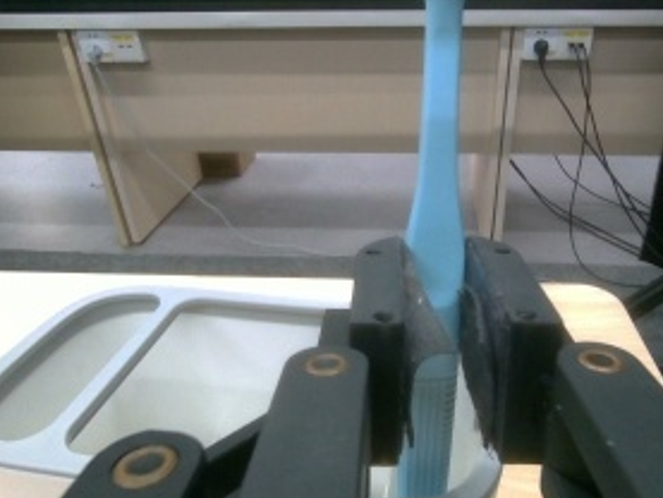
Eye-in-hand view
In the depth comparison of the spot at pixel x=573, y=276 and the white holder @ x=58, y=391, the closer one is the white holder @ x=58, y=391.
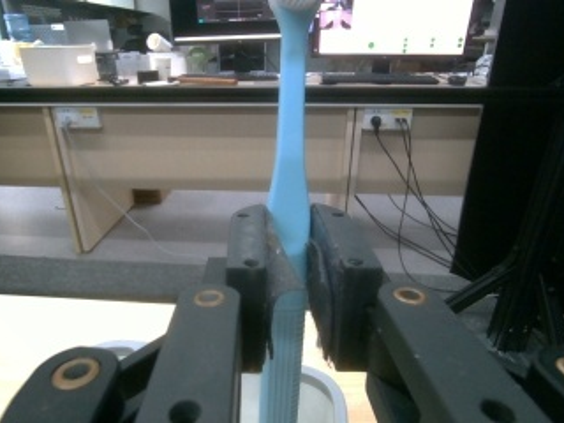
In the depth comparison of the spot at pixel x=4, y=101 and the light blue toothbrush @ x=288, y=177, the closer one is the light blue toothbrush @ x=288, y=177.
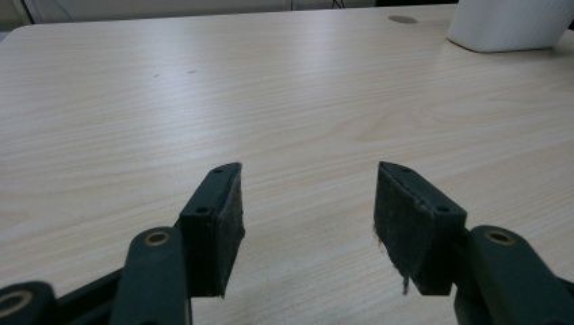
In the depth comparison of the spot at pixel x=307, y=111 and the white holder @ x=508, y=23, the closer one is the spot at pixel x=307, y=111.
